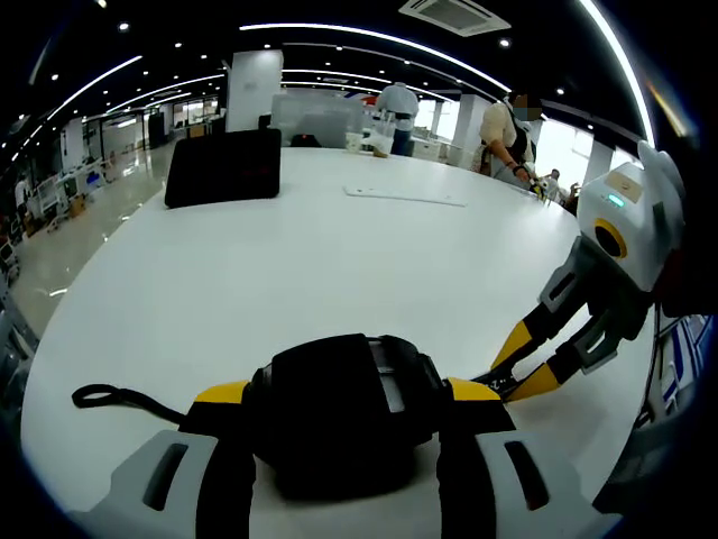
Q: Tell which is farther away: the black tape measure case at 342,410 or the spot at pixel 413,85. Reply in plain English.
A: Between the black tape measure case at 342,410 and the spot at pixel 413,85, the greater distance from the camera belongs to the spot at pixel 413,85.
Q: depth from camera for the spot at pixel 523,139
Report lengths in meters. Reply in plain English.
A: Looking through the camera, the spot at pixel 523,139 is about 1.052 m away.
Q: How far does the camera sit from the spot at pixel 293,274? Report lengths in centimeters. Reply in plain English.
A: In this image, the depth of the spot at pixel 293,274 is roughly 23.7 cm.
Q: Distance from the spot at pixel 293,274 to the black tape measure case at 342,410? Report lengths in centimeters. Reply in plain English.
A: The straight-line distance between the black tape measure case at 342,410 and the spot at pixel 293,274 is 18.5 cm.
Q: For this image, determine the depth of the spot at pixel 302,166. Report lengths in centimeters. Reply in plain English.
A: Measured from the camera, the spot at pixel 302,166 is 60.1 cm away.
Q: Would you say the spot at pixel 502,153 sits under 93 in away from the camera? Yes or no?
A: Yes
